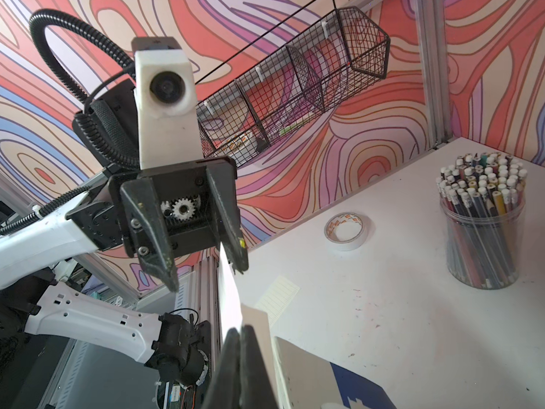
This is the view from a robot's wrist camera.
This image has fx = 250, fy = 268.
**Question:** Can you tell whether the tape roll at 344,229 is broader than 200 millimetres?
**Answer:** nope

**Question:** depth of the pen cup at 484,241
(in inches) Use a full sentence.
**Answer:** Along the camera's viewing axis, the pen cup at 484,241 is 13.1 inches out.

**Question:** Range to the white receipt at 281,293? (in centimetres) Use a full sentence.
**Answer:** The depth of the white receipt at 281,293 is 56.3 centimetres.

